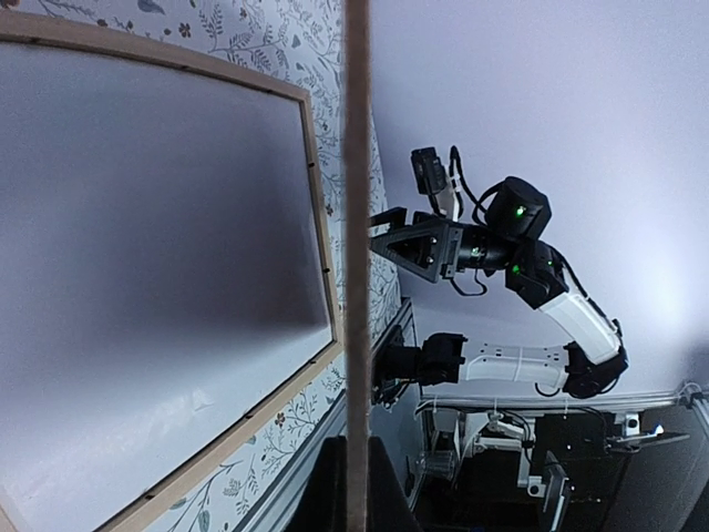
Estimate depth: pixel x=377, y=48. Around 73 cm.
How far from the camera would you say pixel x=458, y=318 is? 84 cm or so.
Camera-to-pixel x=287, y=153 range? Its depth is about 41 cm.
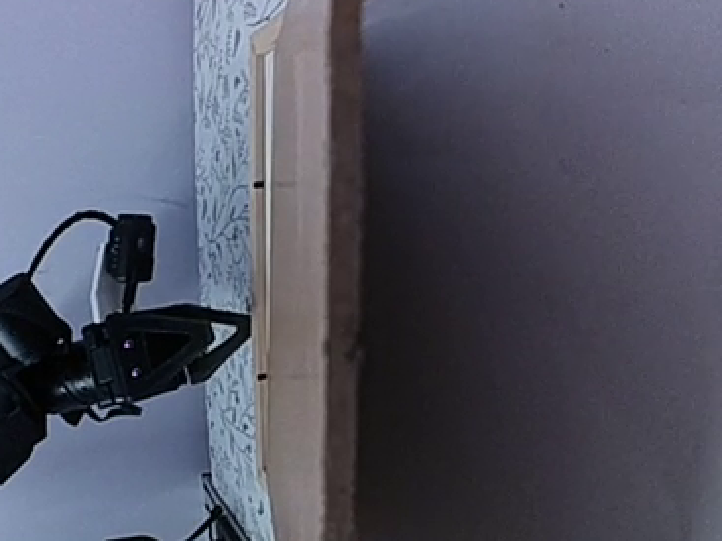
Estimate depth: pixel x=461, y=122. Around 25 cm.
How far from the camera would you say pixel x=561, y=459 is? 20 cm or so.
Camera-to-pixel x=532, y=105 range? Its depth is about 21 cm.
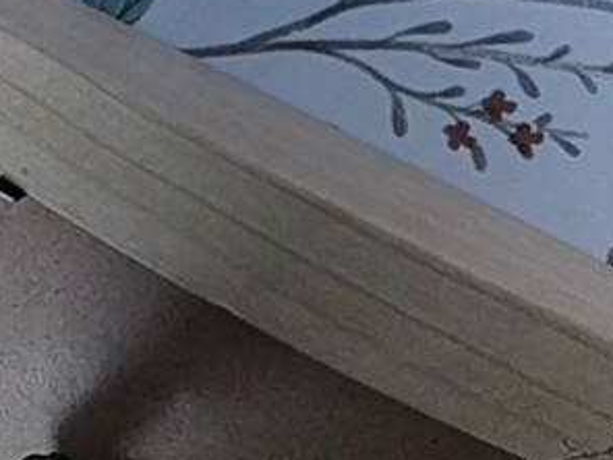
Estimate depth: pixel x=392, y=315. Around 7 cm.
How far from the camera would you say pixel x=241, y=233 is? 7 cm or so.
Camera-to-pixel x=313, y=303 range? Its depth is about 8 cm.
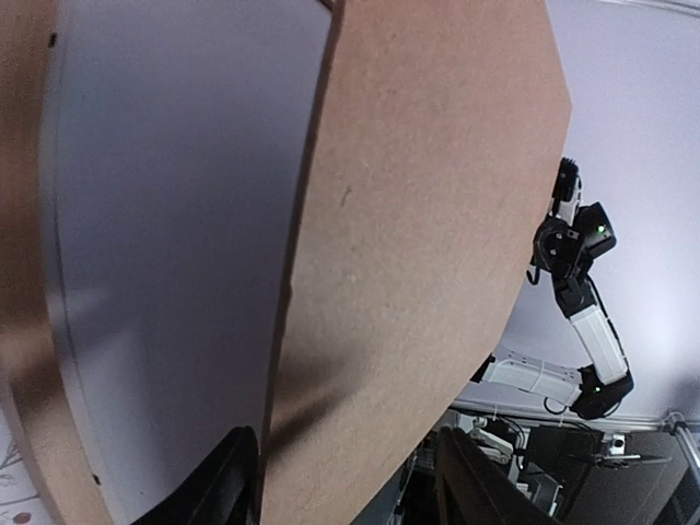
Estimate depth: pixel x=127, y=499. Around 13 cm.
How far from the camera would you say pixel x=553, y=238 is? 41 cm or so.
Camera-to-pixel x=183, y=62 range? Its depth is about 15 cm.
